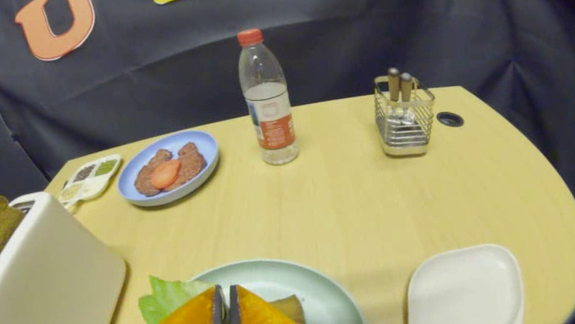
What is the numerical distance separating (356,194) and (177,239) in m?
0.26

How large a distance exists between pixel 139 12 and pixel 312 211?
69.4 cm

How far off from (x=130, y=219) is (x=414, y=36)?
2.861ft

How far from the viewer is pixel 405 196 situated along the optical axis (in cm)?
32.3

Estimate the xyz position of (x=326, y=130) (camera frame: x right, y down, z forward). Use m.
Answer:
(0.078, -0.071, 0.511)

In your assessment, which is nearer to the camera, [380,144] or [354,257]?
[354,257]

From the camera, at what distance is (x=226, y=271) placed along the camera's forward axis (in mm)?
246

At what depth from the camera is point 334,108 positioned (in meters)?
0.59

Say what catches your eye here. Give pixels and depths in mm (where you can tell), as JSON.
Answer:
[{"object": "white toaster", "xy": [45, 283], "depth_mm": 134}, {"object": "pale green plate", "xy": [329, 300], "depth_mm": 212}, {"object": "leafy greens", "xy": [165, 300]}, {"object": "white square tray", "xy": [462, 304]}, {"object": "small condiment tray", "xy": [93, 175], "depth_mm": 496}, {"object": "blue plate", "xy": [169, 168], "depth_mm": 445}]

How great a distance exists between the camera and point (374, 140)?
17.71 inches

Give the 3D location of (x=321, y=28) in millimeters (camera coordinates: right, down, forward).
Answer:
(108, -392, 592)

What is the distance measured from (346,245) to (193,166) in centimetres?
30.7

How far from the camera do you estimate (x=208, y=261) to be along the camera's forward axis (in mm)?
287

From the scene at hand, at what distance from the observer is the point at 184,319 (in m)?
0.09

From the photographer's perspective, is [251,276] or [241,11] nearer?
[251,276]

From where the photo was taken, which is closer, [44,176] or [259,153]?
[259,153]

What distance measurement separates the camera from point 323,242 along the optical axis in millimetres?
288

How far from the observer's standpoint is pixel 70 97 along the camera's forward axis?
0.59 metres
